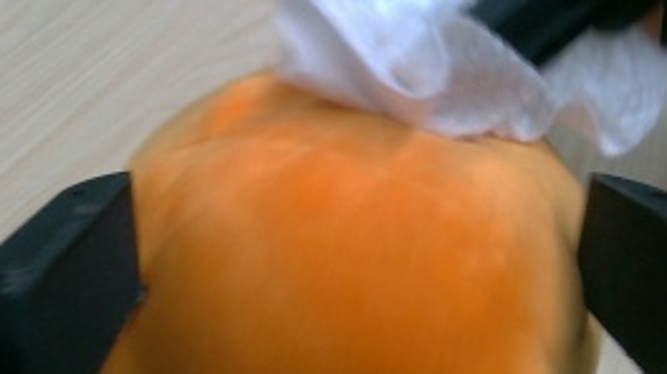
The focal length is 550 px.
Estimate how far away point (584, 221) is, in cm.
9.5
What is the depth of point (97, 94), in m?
0.270
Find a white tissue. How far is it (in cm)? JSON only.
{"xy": [392, 54], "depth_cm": 10.3}
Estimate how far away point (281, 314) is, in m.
0.079
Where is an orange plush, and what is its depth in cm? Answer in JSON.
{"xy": [357, 332], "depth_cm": 7.7}
